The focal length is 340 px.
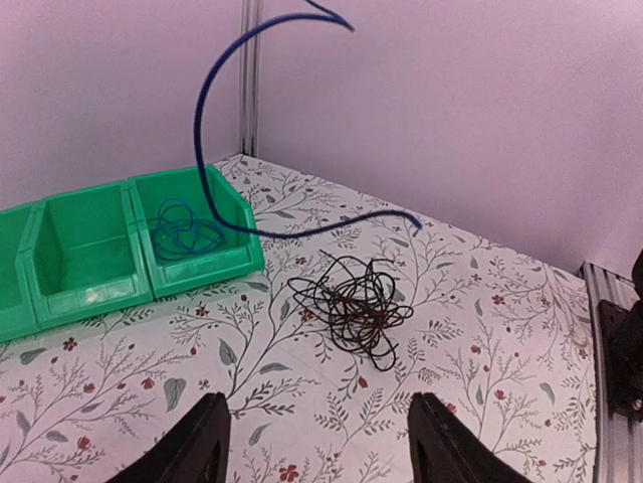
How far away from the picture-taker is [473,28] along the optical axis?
1.400ft

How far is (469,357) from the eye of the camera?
302 millimetres

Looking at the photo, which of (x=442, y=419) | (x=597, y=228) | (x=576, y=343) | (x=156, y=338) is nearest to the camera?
(x=442, y=419)

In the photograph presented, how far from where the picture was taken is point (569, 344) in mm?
313

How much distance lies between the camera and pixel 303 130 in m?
0.677

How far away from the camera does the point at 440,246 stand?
471 millimetres

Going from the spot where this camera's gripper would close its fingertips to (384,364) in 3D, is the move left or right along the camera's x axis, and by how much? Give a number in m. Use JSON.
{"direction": "right", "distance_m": 0.060}

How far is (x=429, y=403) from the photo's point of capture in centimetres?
8.4

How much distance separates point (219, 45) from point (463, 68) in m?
0.457

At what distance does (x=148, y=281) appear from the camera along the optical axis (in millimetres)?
296

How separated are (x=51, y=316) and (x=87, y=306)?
0.126 feet

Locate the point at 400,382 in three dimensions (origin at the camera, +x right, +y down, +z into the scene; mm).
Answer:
(72, 127, 276)

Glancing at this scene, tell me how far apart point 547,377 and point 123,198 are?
1.635 feet

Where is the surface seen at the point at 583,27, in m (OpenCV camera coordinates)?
(0.387, -0.305, 0.331)

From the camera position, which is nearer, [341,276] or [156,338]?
[156,338]

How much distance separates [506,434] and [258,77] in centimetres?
73.9

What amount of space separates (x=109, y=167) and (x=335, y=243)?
396 mm

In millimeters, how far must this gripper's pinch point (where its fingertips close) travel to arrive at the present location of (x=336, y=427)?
172

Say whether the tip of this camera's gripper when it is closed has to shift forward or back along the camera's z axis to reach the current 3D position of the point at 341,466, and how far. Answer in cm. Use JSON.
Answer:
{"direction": "forward", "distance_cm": 11.5}

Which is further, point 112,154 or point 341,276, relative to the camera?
point 112,154

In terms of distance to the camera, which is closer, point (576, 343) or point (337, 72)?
point (576, 343)

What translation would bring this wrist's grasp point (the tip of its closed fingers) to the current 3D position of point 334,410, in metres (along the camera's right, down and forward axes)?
(0.012, 0.086, 0.156)

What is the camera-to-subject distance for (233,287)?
363mm

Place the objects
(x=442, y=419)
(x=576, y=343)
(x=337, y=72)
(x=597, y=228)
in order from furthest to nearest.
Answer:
(x=337, y=72) → (x=597, y=228) → (x=576, y=343) → (x=442, y=419)

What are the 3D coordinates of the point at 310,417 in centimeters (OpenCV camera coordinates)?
(-0.6, 14.1, 24.3)

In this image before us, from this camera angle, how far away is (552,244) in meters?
0.495

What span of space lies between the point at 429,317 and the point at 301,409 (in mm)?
172
